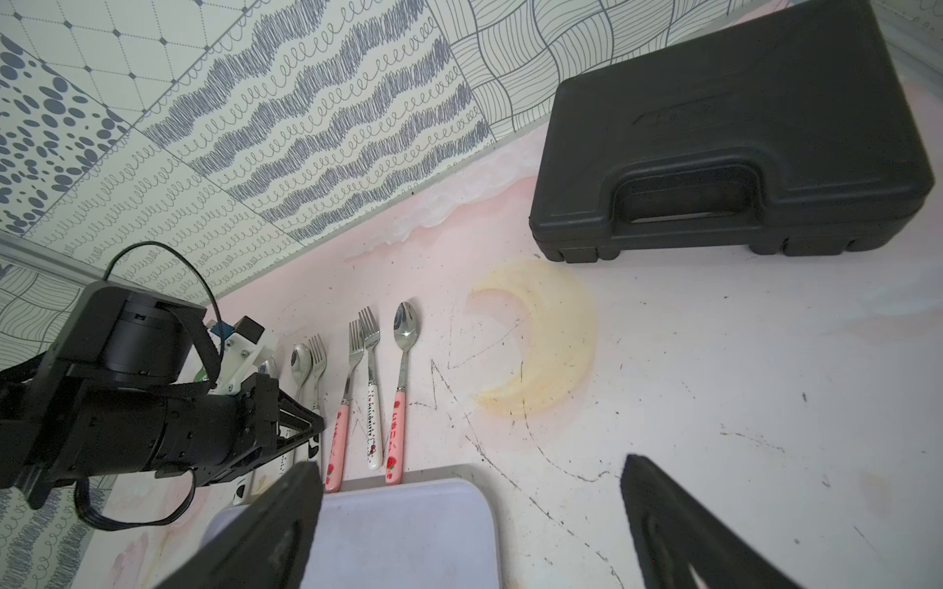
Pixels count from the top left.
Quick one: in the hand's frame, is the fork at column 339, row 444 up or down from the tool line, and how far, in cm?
21.6 cm down
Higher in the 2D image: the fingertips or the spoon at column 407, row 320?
the spoon at column 407, row 320
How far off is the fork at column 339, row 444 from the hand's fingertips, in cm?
32.1 cm
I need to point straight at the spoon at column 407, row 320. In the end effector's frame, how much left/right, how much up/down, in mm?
72 mm left and 113 mm down
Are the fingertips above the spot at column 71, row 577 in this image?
yes
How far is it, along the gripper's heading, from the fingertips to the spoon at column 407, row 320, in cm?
26.6 cm
